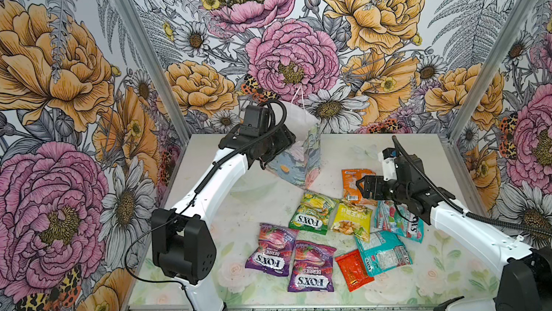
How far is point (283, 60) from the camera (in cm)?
100.1
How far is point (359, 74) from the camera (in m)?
1.049
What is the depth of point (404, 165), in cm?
67.9
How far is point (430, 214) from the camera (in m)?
0.604
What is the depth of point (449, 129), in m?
1.267
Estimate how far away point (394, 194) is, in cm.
73.2
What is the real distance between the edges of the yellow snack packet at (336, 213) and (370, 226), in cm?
12.3
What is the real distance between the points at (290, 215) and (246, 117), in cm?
44.4
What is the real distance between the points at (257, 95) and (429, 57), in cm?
65.8
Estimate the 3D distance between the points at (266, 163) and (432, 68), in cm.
71.3
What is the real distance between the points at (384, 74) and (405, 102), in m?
0.173
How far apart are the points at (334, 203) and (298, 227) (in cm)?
15.0
